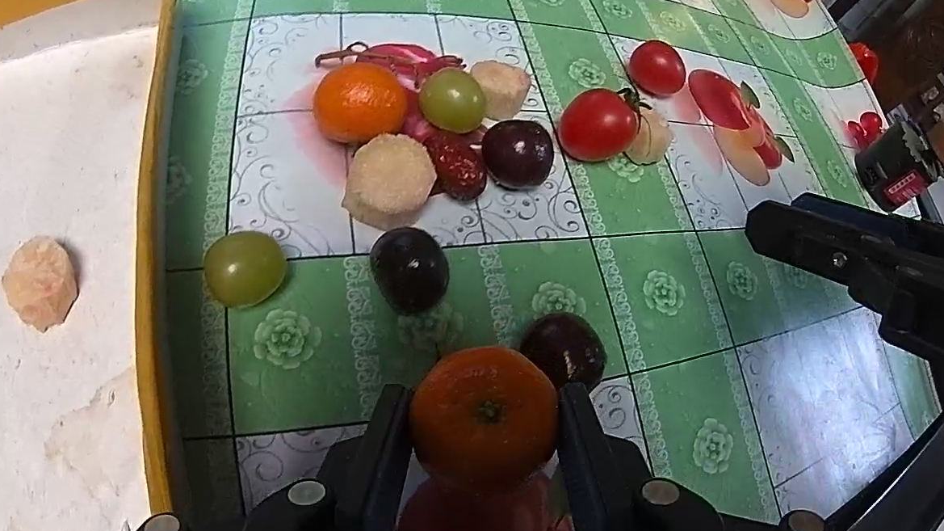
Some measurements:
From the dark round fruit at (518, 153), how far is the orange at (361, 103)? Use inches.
2.4 inches.

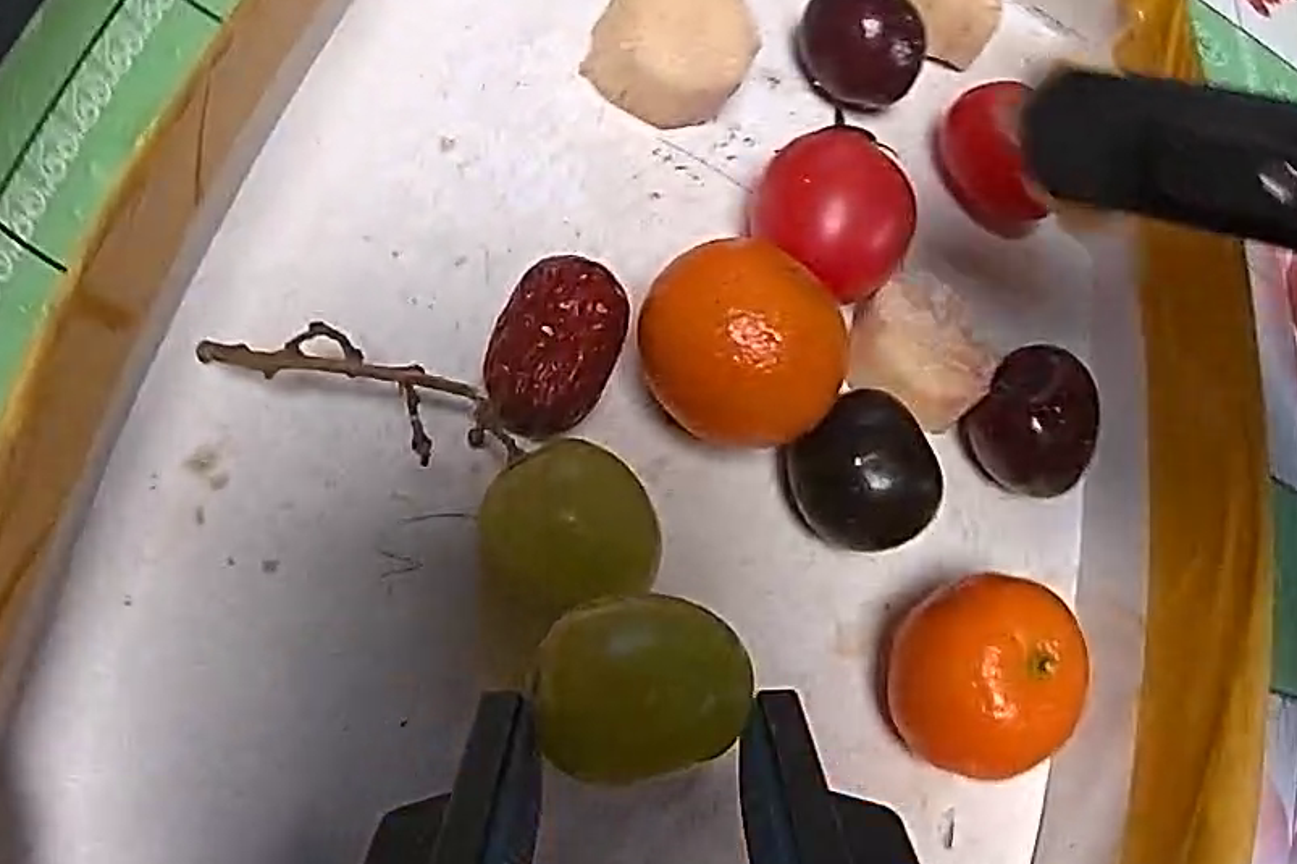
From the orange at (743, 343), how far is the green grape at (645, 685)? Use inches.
2.4 inches.

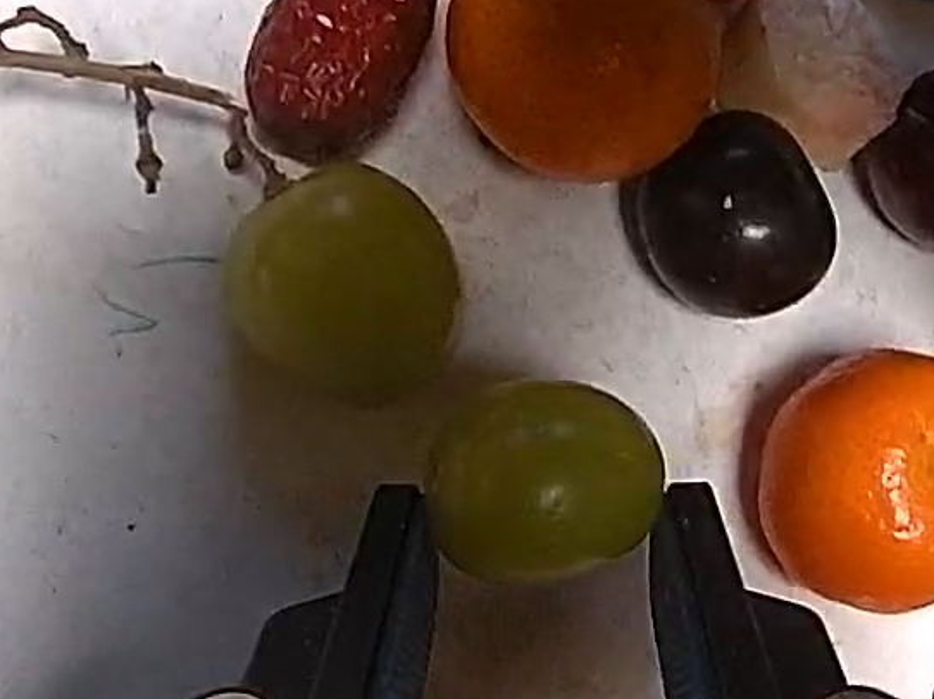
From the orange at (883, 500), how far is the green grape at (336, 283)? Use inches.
2.8 inches.

